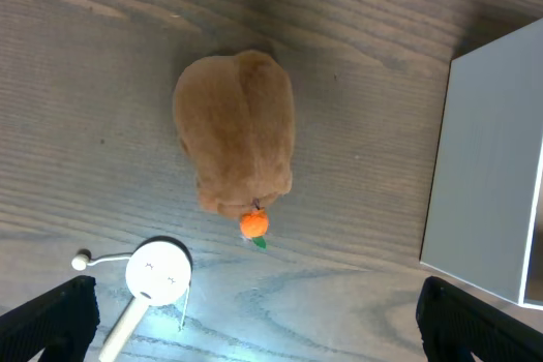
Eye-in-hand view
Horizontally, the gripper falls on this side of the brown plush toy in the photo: right
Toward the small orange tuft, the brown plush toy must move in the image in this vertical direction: down.
